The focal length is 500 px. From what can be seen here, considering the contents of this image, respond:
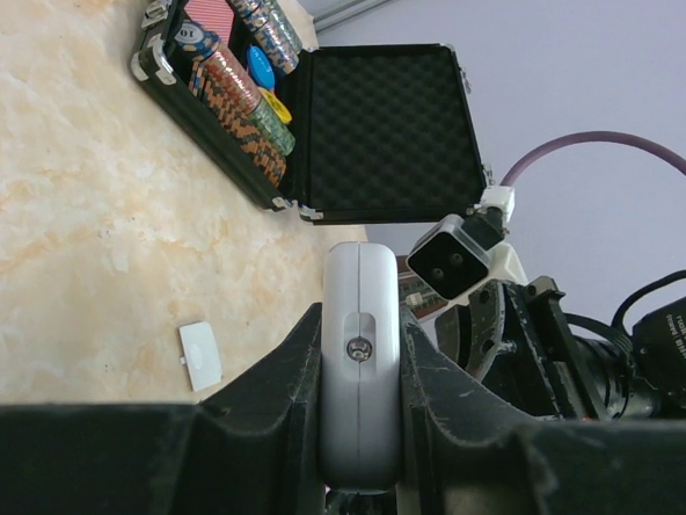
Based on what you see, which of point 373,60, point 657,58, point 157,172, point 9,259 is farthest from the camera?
point 657,58

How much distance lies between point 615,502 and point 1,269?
12.04 inches

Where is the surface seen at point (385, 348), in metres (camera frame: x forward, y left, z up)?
(0.104, -0.009, -0.019)

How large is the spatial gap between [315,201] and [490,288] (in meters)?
0.321

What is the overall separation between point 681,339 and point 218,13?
50.2cm

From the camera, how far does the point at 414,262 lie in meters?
0.320

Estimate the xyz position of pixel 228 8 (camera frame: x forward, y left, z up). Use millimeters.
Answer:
(545, 124, 271)

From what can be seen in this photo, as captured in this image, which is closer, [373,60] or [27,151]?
[27,151]

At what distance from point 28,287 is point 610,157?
2.666 ft

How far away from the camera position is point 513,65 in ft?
2.777

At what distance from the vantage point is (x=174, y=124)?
1.434ft

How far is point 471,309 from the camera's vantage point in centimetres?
27.8

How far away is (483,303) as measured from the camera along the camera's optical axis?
0.878ft

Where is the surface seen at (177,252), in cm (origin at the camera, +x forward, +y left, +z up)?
(40.0, 13.0, 0.4)

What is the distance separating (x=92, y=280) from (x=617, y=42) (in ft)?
2.771

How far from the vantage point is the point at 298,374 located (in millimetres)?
96

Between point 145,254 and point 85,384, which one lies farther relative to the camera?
point 145,254

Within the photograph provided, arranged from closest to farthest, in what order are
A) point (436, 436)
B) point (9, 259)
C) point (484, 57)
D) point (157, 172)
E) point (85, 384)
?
1. point (436, 436)
2. point (9, 259)
3. point (85, 384)
4. point (157, 172)
5. point (484, 57)

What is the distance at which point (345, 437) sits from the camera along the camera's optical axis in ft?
0.316

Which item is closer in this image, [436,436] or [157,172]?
[436,436]

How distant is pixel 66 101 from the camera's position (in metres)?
0.335

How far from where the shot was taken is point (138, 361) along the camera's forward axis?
1.094 ft

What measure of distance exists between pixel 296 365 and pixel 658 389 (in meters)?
0.261
